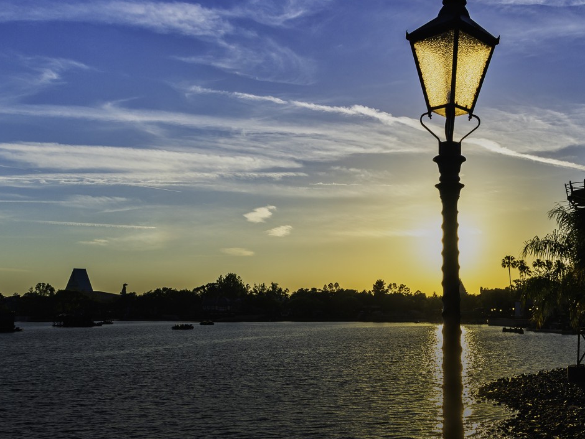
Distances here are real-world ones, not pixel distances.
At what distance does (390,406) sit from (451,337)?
36.6 metres

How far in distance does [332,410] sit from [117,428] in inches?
555

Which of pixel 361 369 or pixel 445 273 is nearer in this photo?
pixel 445 273

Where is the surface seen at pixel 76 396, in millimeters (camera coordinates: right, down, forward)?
(-17683, 14459, 47770)

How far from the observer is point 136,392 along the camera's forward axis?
49.6 meters

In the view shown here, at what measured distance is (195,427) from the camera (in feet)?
111

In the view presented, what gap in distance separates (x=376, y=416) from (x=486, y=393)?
1204 centimetres

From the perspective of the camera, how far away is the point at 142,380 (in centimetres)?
5924

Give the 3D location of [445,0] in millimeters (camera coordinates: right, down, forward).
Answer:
(1835, -2613, 7284)

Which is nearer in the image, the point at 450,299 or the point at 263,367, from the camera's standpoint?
the point at 450,299

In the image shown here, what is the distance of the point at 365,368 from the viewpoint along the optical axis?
68434 millimetres

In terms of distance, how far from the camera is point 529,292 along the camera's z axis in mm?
37330

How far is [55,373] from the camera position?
66.2m

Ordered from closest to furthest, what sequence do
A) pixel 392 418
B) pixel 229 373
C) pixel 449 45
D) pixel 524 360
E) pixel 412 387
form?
pixel 449 45 < pixel 392 418 < pixel 412 387 < pixel 229 373 < pixel 524 360

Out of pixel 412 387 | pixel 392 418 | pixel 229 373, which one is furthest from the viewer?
pixel 229 373

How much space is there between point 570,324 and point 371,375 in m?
26.8

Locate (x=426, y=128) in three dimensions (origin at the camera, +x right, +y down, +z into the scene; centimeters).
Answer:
(166, -112, 746)

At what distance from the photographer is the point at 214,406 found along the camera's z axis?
136ft

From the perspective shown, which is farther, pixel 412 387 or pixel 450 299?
pixel 412 387

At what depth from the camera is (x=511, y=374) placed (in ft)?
199

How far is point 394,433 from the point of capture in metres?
31.9

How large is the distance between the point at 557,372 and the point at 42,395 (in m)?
42.4

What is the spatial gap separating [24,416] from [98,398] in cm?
856
